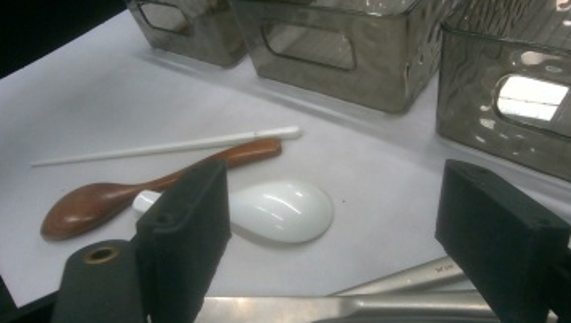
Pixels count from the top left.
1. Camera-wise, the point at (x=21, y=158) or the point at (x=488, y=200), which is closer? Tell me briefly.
Should be the point at (x=488, y=200).
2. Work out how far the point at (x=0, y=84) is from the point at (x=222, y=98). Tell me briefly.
About 34.3 cm.
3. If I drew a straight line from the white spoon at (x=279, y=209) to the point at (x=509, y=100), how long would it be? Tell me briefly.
Estimated: 17.0 cm.
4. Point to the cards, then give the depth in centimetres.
I'd need a view that shows the cards, and this one doesn't.
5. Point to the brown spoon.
(x=113, y=195)
